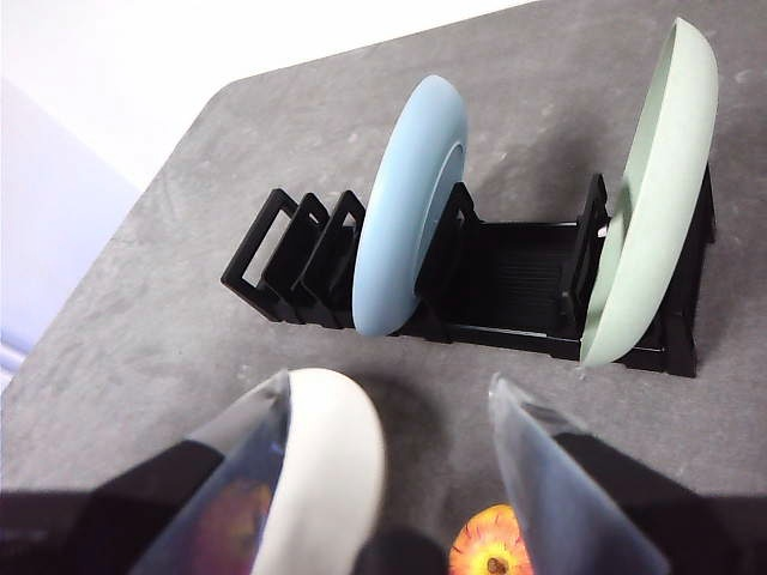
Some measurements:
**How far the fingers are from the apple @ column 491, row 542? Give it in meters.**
About 0.198 meters

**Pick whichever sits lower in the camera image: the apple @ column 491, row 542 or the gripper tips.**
The apple @ column 491, row 542

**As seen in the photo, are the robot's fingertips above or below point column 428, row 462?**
Above

